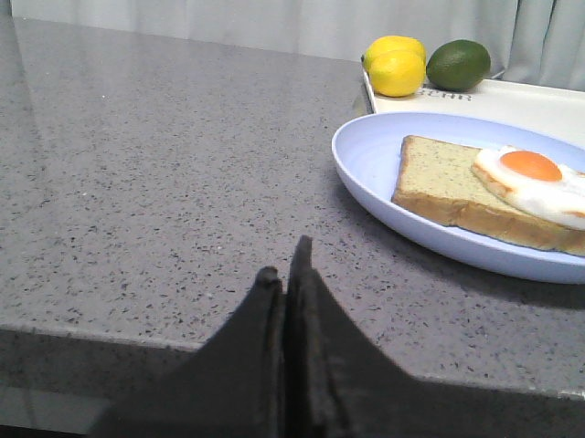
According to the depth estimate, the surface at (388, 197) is 0.310 m from the camera.
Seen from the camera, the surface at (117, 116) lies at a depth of 0.405 m.
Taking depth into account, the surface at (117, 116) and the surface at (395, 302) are 0.304 m apart.
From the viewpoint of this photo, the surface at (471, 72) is 0.588 m away.
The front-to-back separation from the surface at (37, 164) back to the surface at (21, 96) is 0.115 m.
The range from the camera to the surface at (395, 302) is 0.221 m.
